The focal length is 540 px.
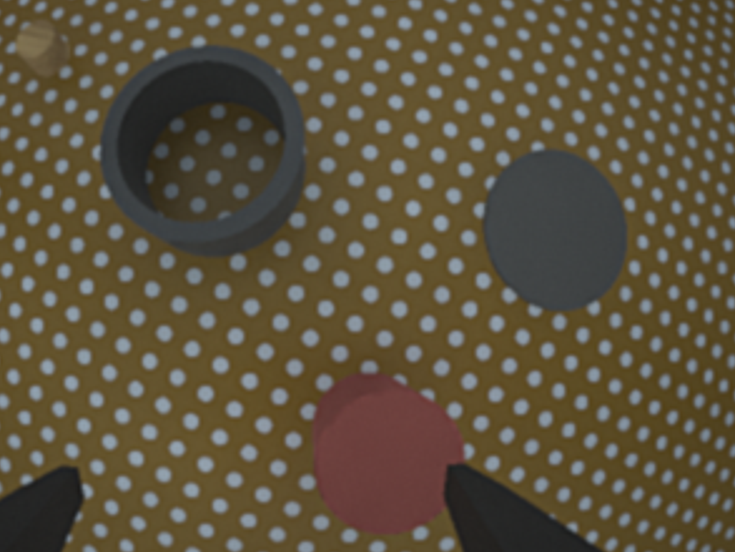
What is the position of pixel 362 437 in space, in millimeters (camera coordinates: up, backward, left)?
(-56, -181, 1)

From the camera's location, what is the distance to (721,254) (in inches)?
11.55

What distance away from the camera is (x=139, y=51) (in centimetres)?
26.6

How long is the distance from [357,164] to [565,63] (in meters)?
0.146

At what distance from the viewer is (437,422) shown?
185mm

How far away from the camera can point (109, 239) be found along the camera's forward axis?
10.01 inches

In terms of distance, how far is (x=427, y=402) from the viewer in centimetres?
18.5

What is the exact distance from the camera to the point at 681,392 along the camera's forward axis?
0.281 metres

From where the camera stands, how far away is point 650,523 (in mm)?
272

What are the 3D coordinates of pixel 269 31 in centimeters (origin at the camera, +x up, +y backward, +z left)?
(13.7, -27.5, 5.3)

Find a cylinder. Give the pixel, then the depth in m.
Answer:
(382, 452), 0.181 m

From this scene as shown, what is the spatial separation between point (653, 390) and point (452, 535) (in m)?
0.141

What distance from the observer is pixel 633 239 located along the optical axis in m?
0.286

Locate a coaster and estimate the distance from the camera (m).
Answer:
[555,229], 0.277 m

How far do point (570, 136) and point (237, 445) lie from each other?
0.247m
